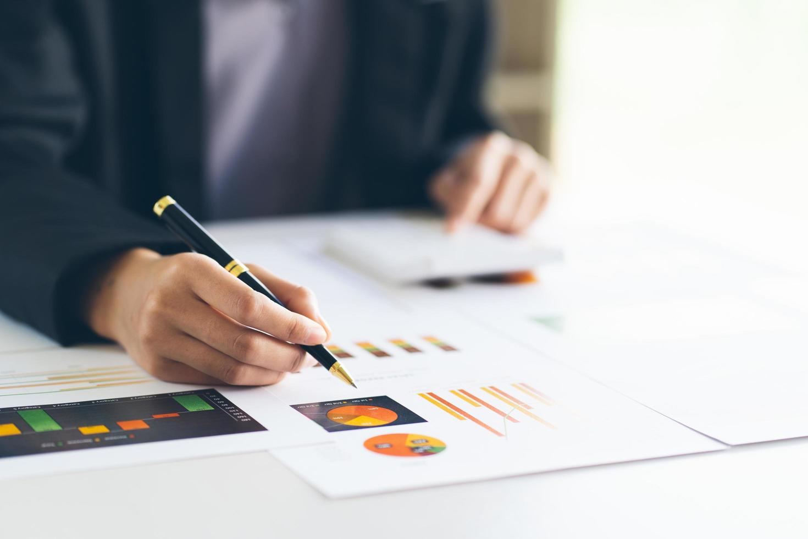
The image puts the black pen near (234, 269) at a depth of 24.8 in.
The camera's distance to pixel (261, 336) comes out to 23.8 in.
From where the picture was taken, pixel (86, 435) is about 21.8 in away.
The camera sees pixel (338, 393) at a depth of 23.9 in.
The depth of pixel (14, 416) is 22.4 in.
